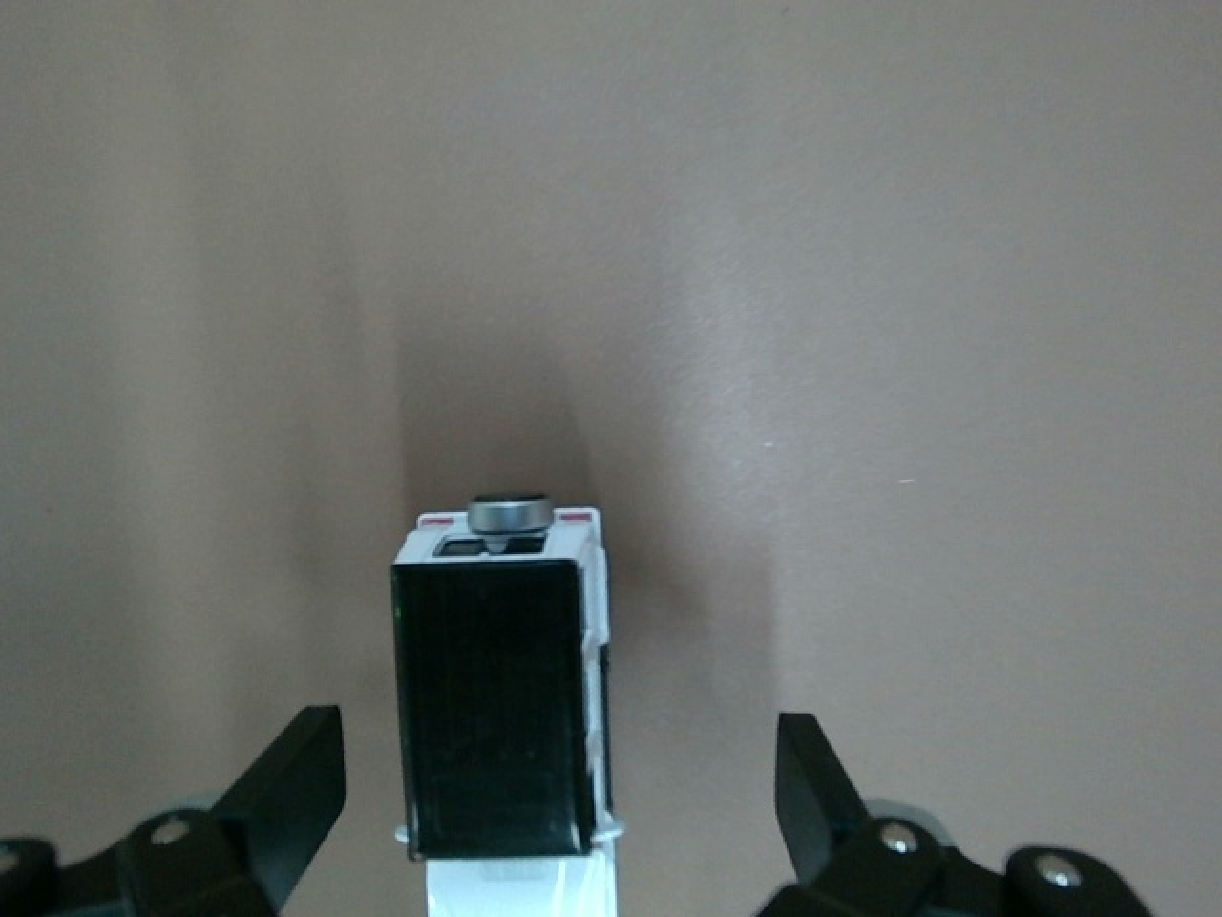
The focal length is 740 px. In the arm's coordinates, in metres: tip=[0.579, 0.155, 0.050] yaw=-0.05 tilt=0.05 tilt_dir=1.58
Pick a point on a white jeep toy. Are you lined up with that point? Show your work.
White jeep toy: pixel (501, 698)
Going straight down, the gripper lands at: (567, 730)
Offset right in the picture ≈ -0.013 m
Offset up in the picture ≈ 0.012 m
Picture right, in the arm's axes = (cos(yaw), sin(yaw)) = (cos(-0.05), sin(-0.05)) = (0.999, -0.050)
Picture up, in the arm's axes = (-sin(yaw), cos(yaw)) = (0.050, 0.999)
Move = offset right × picture right + offset up × picture up = -0.013 × (0.999, -0.050) + 0.012 × (0.050, 0.999) = (-0.012, 0.013) m
Goal = tip + move = (0.579, 0.155) + (-0.012, 0.013) = (0.567, 0.168) m
Distance to move = √((-0.012)² + 0.013²) = 0.018 m
Lined up (within 0.02 m)? 0.018 < 0.02, so yes
